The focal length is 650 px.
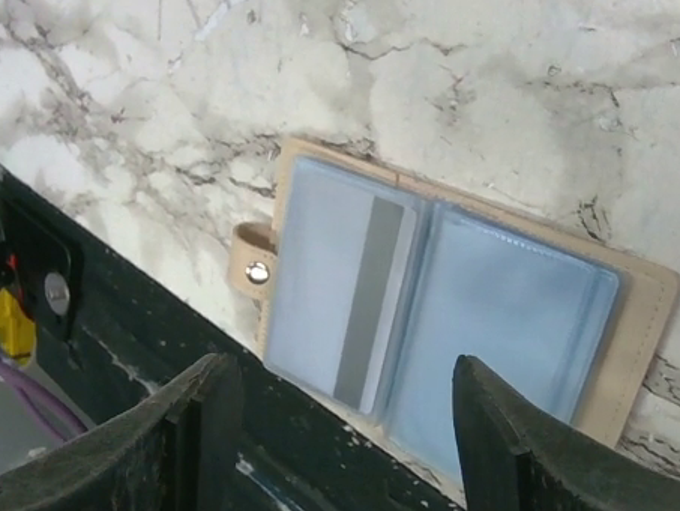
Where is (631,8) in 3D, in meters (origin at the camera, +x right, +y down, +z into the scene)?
(0.081, -0.068, 0.180)

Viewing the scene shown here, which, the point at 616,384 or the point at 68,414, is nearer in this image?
the point at 616,384

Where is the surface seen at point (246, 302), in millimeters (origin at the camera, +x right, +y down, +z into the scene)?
(-43, 23, 309)

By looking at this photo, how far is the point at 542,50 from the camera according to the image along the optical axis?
0.650 feet

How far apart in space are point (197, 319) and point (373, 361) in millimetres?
124

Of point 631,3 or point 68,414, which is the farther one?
point 68,414

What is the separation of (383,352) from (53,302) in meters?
0.273

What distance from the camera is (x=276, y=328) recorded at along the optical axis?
0.273 metres

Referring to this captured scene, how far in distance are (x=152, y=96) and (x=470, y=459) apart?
27.1cm

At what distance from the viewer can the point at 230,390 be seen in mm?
135

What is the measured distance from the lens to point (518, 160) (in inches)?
8.24

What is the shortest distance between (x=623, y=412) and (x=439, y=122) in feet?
0.370

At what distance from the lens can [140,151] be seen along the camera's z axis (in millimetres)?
347

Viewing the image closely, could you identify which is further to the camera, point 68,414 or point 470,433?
point 68,414

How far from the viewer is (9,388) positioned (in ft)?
1.675

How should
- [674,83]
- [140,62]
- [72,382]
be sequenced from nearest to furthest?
[674,83]
[140,62]
[72,382]

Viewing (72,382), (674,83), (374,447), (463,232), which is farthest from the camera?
(72,382)

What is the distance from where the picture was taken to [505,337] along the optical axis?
0.215 meters

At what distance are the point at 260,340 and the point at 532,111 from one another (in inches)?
5.99

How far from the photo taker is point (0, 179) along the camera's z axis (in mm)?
465

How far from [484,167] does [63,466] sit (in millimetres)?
168

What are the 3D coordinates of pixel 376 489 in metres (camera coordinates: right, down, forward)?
(0.016, 0.101, 0.276)

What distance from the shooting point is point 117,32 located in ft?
1.123
